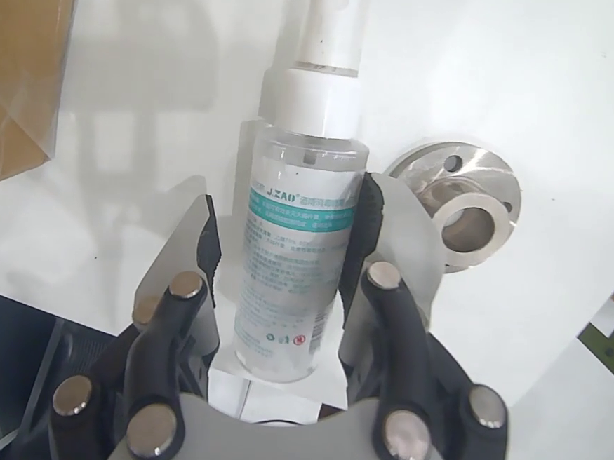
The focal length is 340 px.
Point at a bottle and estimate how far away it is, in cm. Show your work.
Position in the image: (307, 160)
Edges: (252, 168), (358, 192)
Size in the image = sqrt((358 - 252)**2 + (192 - 168)**2) = 109 px
Actual size ~ 3.6 cm
Depth = focal length * actual size / size in the image = 340 * 3.6 / 109 = 11.2 cm
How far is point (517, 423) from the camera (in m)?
1.042
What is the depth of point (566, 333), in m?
0.160
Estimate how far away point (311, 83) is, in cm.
10.2
